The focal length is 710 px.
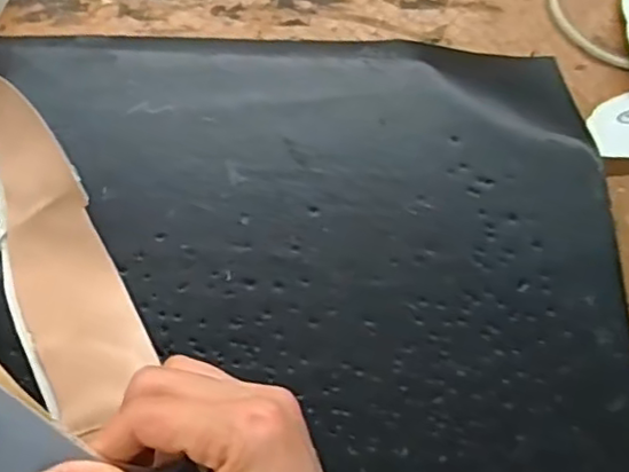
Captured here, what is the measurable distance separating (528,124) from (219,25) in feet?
0.63

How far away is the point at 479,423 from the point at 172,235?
0.18 m

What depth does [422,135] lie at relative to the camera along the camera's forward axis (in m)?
0.41

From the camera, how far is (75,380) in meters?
0.33

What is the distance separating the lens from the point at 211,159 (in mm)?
384

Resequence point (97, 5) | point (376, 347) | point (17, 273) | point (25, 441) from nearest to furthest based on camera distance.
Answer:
point (25, 441), point (17, 273), point (376, 347), point (97, 5)

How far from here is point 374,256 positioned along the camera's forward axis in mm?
387

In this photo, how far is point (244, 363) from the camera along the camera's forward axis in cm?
35.8

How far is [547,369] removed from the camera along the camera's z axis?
0.39 metres

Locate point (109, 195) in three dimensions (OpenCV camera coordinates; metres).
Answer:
(-0.111, -0.022, 0.367)

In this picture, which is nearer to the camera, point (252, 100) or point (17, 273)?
point (17, 273)

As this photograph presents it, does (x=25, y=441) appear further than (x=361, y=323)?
No

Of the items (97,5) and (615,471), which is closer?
(615,471)

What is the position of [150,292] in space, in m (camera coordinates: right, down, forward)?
(-0.085, 0.029, 0.358)

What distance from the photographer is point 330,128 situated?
1.314 ft

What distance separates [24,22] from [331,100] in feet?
0.63

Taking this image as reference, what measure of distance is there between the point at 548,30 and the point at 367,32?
117mm

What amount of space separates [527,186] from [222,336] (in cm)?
18.8

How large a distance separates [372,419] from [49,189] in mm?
197

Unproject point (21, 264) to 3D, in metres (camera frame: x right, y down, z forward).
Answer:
(-0.148, 0.014, 0.340)

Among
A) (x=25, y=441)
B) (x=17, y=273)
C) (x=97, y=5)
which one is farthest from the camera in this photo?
(x=97, y=5)

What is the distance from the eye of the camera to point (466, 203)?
407mm

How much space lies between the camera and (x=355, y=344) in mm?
373
